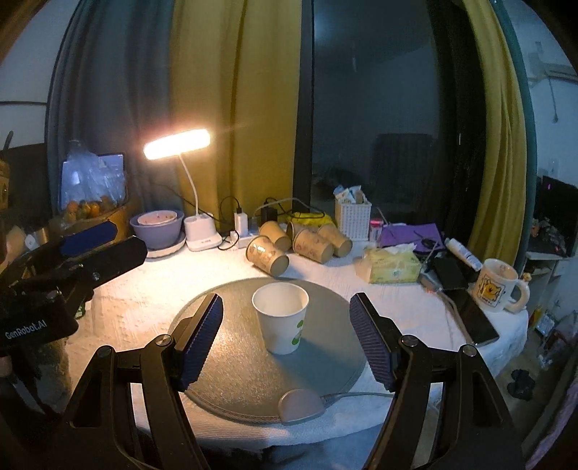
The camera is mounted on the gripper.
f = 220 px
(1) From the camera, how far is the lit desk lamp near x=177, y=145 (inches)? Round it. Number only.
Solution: 17
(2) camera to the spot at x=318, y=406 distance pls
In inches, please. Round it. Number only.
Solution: 8
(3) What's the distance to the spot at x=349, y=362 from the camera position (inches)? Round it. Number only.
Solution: 10
